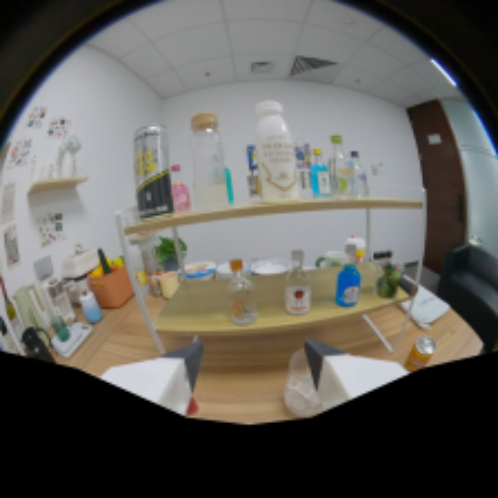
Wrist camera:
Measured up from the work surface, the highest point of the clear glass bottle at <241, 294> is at 250 millimetres.
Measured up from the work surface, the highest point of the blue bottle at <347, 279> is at 256 millimetres.
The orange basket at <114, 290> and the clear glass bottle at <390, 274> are 845 millimetres apart.
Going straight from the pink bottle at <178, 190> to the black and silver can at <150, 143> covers 134 millimetres.
